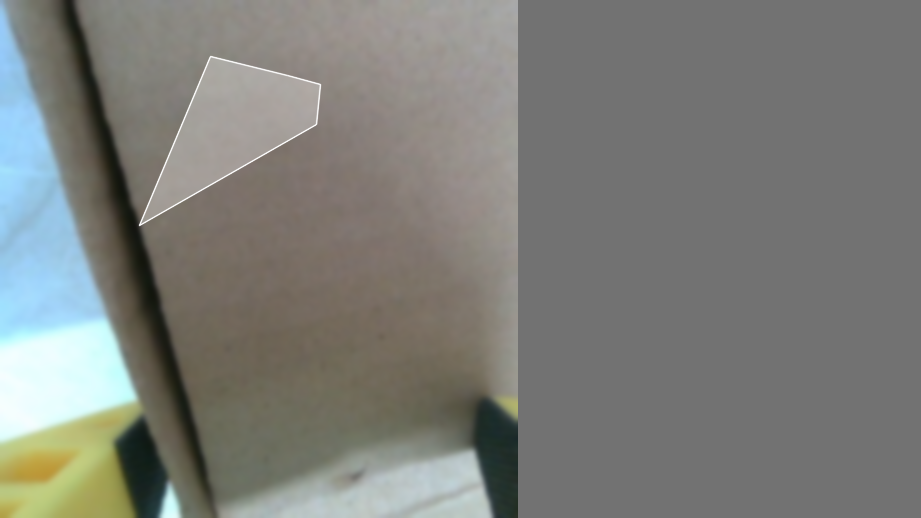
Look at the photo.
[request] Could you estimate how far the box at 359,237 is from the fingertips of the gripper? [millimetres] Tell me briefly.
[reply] Around 44 mm, I'd say.
